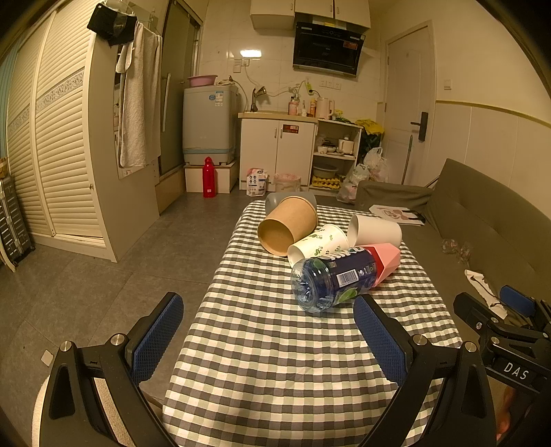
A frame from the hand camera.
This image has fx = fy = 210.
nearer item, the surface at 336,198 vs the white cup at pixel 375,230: the white cup at pixel 375,230
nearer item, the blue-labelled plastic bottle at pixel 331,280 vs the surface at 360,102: the blue-labelled plastic bottle at pixel 331,280
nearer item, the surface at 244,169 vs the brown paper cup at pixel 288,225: the brown paper cup at pixel 288,225
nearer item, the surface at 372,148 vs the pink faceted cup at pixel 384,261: the pink faceted cup at pixel 384,261
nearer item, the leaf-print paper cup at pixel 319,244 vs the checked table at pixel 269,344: the checked table
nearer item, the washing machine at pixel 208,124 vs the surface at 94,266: the surface at 94,266
